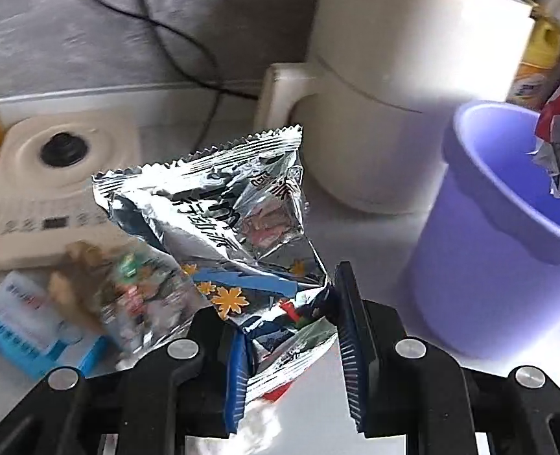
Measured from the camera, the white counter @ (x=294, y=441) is 252 millimetres away.
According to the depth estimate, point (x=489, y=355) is 298 millimetres from the camera.
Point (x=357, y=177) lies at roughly 394 millimetres from the camera.
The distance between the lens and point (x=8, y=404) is 222 millimetres.
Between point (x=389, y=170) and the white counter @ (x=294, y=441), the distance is 260 millimetres.
